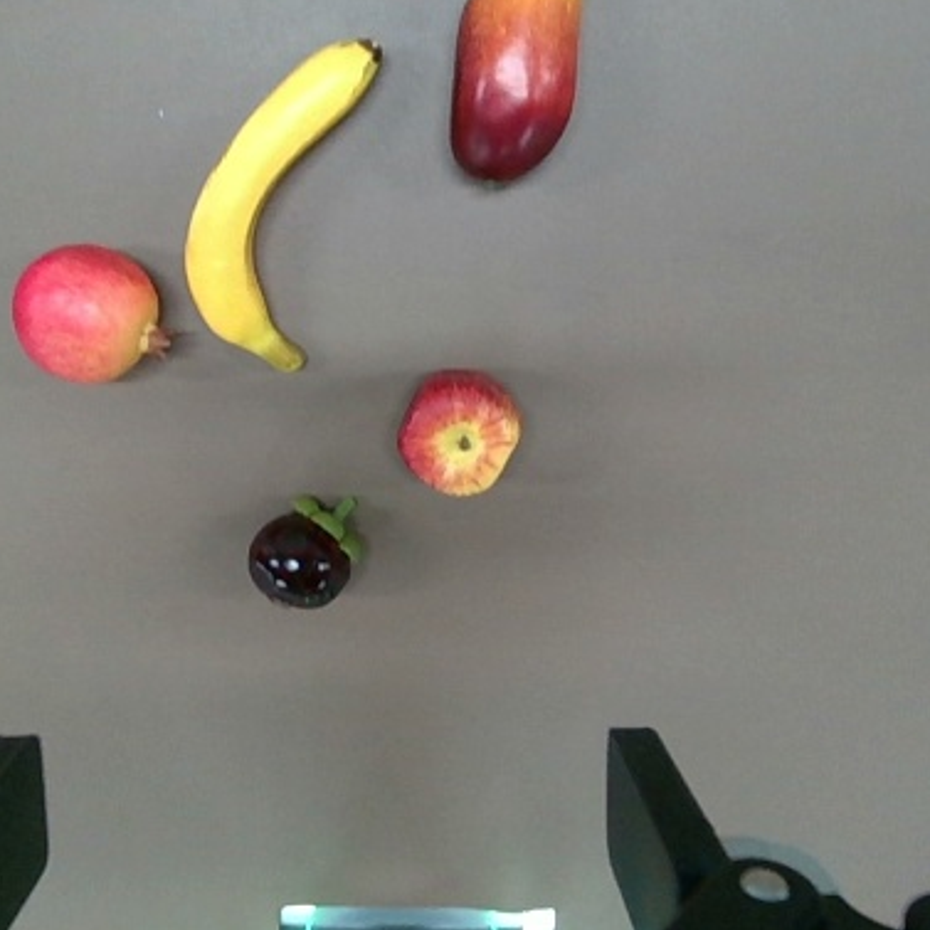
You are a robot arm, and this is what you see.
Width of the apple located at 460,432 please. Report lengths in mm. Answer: 63
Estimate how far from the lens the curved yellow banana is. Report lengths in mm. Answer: 508
